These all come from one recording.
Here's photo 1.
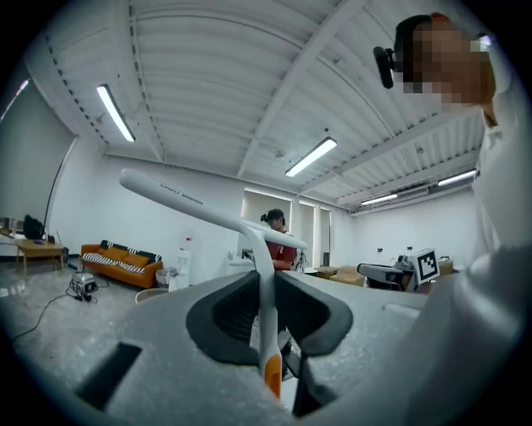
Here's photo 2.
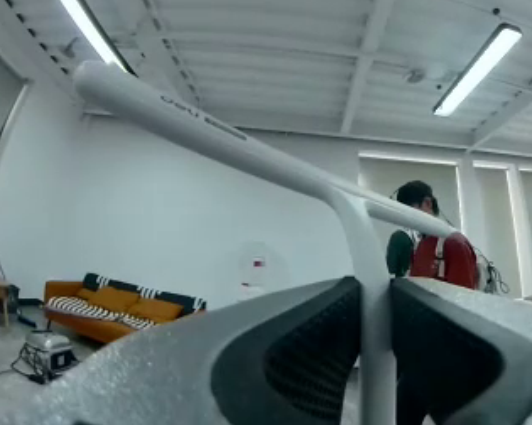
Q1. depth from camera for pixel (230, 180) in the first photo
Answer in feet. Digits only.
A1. 10.1

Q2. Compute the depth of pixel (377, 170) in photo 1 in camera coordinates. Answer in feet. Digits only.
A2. 7.5

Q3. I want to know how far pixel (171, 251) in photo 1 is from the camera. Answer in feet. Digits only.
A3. 7.2

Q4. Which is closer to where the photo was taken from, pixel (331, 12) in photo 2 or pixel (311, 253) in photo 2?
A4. pixel (331, 12) in photo 2

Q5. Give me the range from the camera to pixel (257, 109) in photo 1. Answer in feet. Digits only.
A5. 4.7

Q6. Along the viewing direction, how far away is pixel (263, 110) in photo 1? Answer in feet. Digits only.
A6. 4.8

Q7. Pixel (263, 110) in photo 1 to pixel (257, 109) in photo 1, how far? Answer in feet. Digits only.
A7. 0.3

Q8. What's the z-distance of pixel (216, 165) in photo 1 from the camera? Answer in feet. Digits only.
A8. 9.2

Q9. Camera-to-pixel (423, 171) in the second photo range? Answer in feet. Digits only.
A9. 9.8

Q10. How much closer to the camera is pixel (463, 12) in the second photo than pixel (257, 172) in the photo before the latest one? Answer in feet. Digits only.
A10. 6.6

